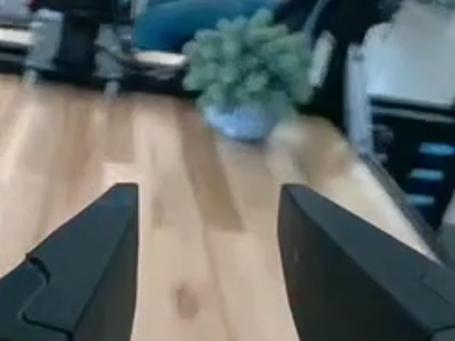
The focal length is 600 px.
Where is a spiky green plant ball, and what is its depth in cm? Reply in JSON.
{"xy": [247, 58], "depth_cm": 66.7}
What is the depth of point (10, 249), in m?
0.462
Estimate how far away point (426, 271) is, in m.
0.073
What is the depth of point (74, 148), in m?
0.636
